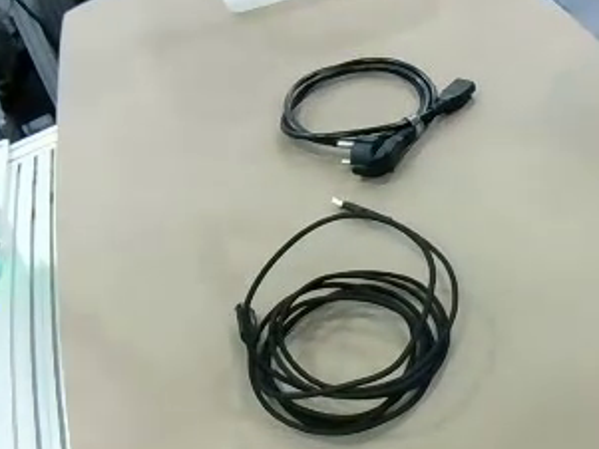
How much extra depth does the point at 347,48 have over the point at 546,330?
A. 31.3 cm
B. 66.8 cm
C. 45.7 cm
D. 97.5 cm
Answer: A. 31.3 cm
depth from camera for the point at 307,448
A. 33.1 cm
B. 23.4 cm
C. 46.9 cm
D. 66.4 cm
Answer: C. 46.9 cm
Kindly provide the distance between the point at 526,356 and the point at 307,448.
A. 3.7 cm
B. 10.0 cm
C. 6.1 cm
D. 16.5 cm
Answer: D. 16.5 cm
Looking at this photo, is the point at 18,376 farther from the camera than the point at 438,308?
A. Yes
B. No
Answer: A. Yes
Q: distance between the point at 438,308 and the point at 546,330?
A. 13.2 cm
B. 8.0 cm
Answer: B. 8.0 cm
